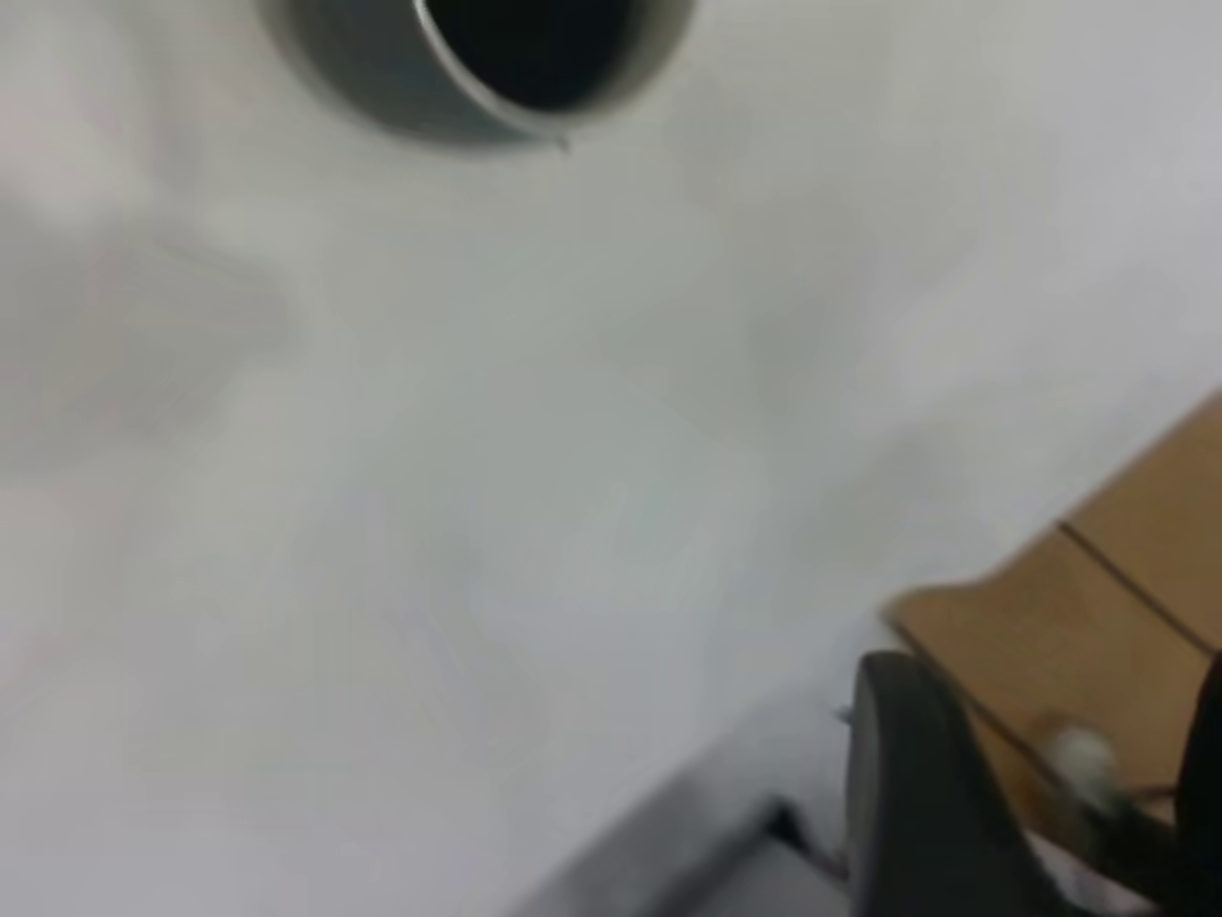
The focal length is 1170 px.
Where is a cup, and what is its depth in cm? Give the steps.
Location: (384, 79)
Endpoints: (296, 74), (657, 74)
Span in pixels = 657 - 296 = 361 px
Actual span ≈ 10.6 cm
Distance from the camera = focal length × actual span / span in pixels = 1170 × 10.6 / 361 = 34.4 cm
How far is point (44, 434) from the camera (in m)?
0.337
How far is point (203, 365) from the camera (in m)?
0.354
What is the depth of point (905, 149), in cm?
46.7
